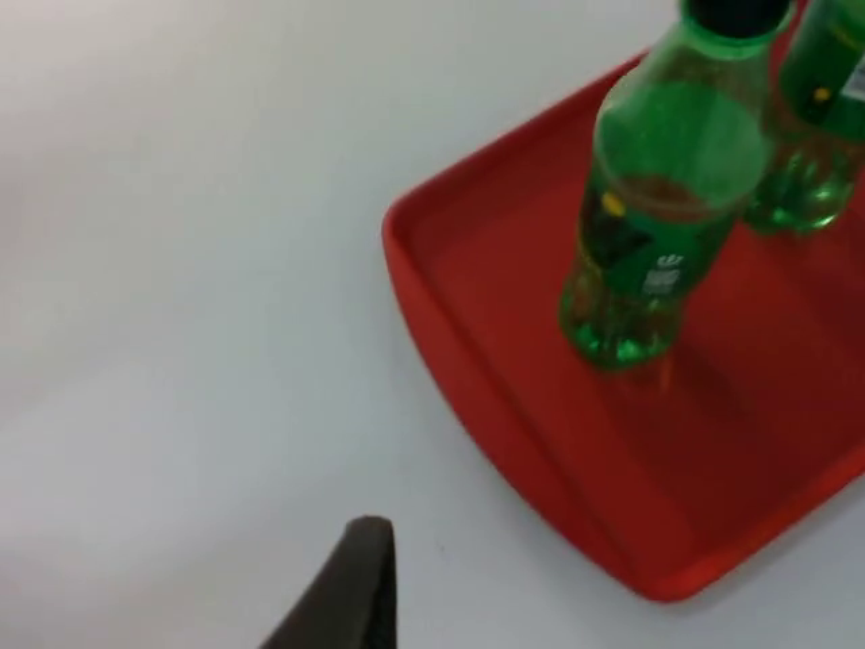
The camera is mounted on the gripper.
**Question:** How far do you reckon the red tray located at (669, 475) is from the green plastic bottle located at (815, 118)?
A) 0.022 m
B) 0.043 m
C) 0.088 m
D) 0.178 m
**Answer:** D

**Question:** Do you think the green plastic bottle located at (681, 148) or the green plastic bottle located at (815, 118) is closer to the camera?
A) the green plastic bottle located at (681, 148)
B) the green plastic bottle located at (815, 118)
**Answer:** A

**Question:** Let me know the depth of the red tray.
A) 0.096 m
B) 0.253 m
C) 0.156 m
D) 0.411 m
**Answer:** D

